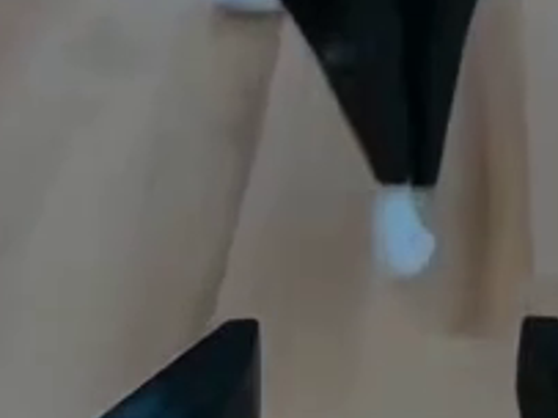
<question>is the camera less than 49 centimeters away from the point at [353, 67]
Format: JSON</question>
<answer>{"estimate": true}</answer>
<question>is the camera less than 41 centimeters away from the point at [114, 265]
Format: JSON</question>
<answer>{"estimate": true}</answer>
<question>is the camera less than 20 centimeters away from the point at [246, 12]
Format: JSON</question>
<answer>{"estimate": false}</answer>
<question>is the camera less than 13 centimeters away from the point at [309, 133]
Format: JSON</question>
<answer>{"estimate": false}</answer>
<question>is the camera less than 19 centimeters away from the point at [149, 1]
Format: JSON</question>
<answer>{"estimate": false}</answer>
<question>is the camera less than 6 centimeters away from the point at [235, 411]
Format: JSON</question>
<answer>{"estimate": false}</answer>
